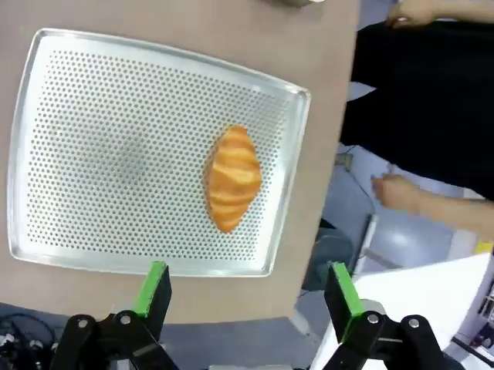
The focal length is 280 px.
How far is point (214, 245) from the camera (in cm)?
40.6
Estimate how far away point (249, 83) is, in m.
0.374
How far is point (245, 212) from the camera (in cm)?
38.1
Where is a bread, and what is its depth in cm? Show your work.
Location: (232, 179)
Edge pixels: (232, 126), (232, 230)
Size in the image = 230 - 126 = 104 px
Physical size: about 14.0 cm
Depth = focal length * physical size / size in the image = 280 * 14.0 / 104 = 37.7 cm
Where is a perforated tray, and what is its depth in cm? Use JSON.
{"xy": [93, 154], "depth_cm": 31.3}
